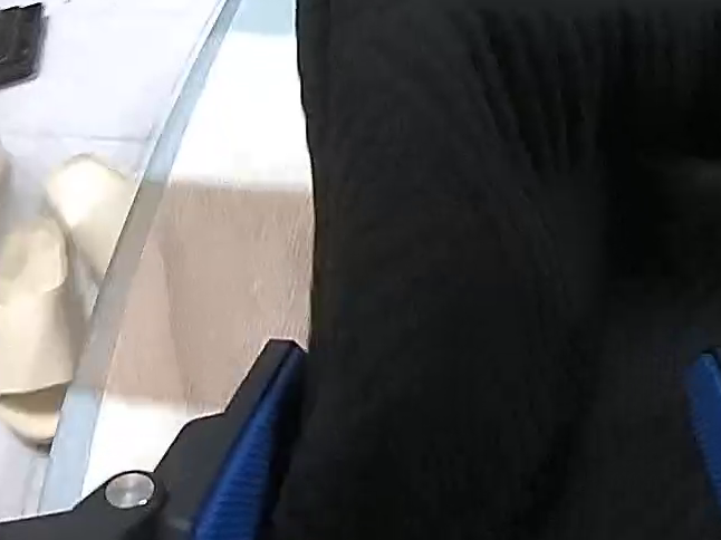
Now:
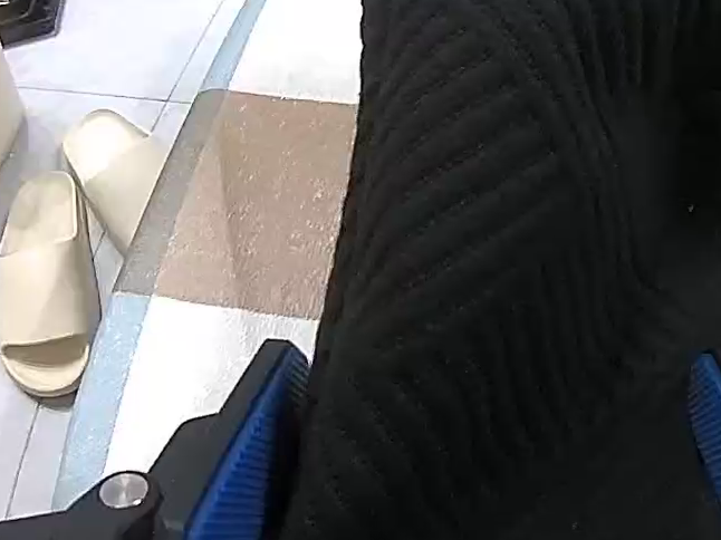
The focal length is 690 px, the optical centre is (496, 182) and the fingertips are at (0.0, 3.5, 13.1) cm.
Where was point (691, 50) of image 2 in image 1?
[619, 120]
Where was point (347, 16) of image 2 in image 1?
[290, 88]
